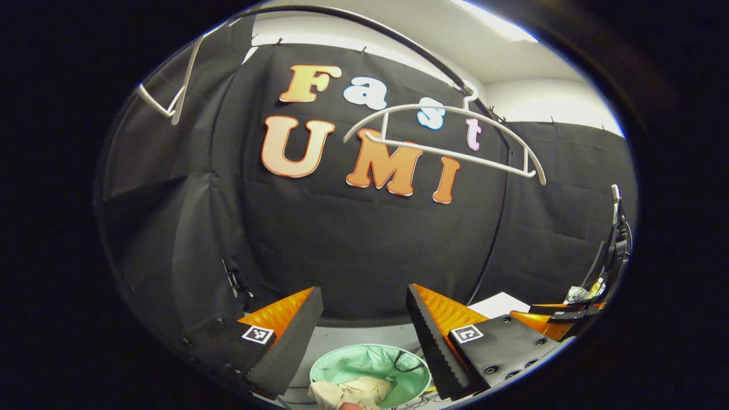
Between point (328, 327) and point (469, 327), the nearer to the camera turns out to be point (469, 327).
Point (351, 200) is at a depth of 816 mm.
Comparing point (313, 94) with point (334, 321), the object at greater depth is point (334, 321).
